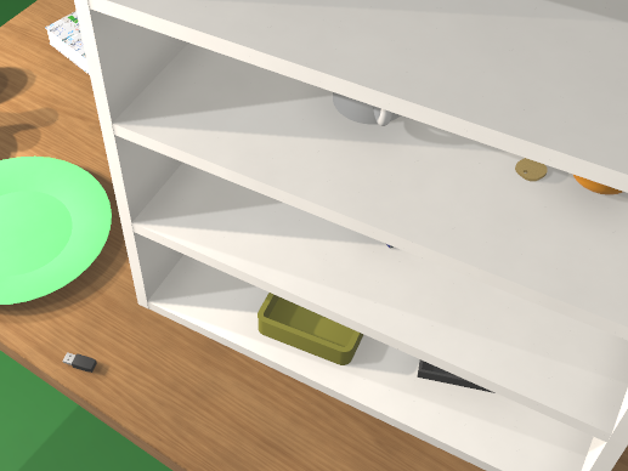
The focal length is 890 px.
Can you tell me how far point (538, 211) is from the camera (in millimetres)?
759

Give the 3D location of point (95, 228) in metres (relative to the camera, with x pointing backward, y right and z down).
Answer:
(-1.109, -0.278, -0.008)

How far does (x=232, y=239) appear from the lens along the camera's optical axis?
0.916 meters

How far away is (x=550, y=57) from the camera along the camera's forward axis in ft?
2.172

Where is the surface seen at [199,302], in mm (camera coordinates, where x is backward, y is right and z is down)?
(-1040, -135, 80)

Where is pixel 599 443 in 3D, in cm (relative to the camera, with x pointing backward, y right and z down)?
(-86.1, 26.5, 19.4)

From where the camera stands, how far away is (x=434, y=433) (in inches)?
37.18

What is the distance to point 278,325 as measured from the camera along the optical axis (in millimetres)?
990

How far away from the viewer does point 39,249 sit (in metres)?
1.097

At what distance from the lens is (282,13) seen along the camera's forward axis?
2.266 ft

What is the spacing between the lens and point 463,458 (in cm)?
94.1

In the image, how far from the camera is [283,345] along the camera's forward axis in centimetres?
100.6

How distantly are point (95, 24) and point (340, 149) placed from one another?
24.1 centimetres

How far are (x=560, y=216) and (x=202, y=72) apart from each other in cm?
36.1
